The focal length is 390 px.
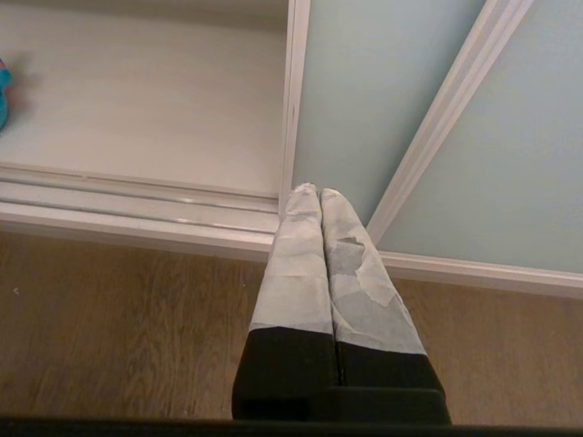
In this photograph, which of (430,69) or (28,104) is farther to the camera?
(28,104)

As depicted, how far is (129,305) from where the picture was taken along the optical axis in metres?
0.667

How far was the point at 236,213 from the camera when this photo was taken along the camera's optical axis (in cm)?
68.3

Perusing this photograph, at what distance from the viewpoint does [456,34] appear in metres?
0.332

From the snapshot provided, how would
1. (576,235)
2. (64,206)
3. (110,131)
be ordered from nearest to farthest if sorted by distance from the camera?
(576,235) < (64,206) < (110,131)

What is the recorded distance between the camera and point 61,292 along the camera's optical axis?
669 mm

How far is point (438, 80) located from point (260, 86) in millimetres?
495

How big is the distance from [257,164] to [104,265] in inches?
13.06

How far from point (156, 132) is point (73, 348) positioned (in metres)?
0.407

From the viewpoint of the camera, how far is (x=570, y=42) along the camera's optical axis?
0.298 m

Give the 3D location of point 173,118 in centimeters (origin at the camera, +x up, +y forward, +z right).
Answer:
(19.5, 75.3, -23.0)

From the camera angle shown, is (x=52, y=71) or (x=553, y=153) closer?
(x=553, y=153)

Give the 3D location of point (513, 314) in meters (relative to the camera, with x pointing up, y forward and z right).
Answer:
(-0.172, 0.707, 0.397)

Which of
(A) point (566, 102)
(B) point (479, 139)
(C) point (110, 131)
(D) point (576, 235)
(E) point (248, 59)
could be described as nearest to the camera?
(A) point (566, 102)

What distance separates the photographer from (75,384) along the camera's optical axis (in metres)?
0.608

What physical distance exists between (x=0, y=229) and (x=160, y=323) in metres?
0.357

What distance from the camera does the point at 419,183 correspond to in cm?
47.1

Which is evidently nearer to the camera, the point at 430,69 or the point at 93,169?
the point at 430,69

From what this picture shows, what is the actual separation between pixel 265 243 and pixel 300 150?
0.224 m

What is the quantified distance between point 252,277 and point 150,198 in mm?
230

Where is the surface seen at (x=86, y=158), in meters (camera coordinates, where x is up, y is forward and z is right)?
(0.110, 0.701, -0.374)

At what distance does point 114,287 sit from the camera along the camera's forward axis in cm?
67.9

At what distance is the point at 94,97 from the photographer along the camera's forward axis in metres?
0.762
